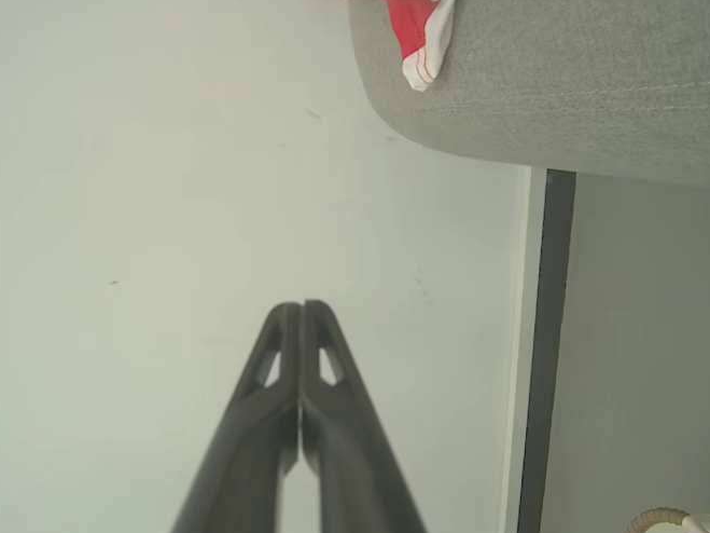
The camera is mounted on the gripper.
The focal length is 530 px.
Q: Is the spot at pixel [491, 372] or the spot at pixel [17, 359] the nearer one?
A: spot at pixel [17, 359]
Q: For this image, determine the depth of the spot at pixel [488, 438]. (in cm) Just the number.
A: 70.7
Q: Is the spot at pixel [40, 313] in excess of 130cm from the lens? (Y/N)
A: N.
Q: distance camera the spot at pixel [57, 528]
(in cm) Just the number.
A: 59.4
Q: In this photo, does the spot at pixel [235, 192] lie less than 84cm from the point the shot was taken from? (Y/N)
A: Y.
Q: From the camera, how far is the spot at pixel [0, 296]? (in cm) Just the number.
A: 54.3
